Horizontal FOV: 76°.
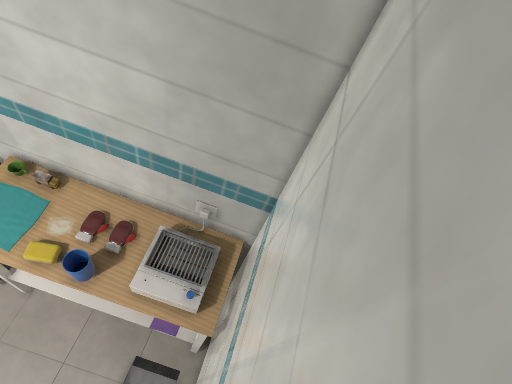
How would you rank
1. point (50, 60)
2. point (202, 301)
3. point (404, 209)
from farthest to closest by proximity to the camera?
point (202, 301) → point (50, 60) → point (404, 209)

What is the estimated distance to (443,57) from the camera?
0.815 feet

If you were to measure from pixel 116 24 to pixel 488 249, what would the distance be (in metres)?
0.77

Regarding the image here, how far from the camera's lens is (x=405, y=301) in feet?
0.60

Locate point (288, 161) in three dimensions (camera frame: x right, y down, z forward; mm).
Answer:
(88, -83, 881)

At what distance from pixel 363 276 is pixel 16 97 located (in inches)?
45.50

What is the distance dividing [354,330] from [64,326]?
1.88 metres

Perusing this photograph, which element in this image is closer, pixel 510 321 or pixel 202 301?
pixel 510 321

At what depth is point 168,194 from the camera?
1.21 m

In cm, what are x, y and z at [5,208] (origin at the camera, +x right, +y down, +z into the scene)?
(-91.3, 6.0, 118.3)

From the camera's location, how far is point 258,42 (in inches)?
24.77

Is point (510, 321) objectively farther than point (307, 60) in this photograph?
No

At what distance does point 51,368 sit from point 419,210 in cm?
193.9

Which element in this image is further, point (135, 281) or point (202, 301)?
point (202, 301)

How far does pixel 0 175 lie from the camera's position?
1.25 metres

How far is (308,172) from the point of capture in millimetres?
656

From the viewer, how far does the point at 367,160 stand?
33.3 centimetres

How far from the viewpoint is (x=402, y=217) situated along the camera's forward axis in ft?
0.73

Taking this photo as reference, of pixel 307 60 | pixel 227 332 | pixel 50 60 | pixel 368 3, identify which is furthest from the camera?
pixel 227 332

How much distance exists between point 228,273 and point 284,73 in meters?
0.82

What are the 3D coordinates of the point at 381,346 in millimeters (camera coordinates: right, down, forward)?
(74, 91, 191)

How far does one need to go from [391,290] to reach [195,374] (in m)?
1.77

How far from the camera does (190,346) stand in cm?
174.8
